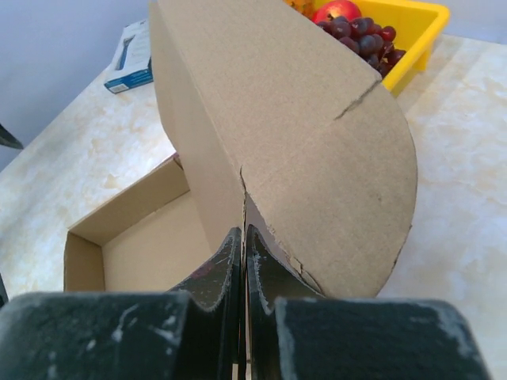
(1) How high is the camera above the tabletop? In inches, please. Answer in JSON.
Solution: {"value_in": 13.1}
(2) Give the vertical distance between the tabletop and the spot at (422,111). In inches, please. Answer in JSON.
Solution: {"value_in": 0.0}
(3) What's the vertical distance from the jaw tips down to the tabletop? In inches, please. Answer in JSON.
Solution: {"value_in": 8.1}
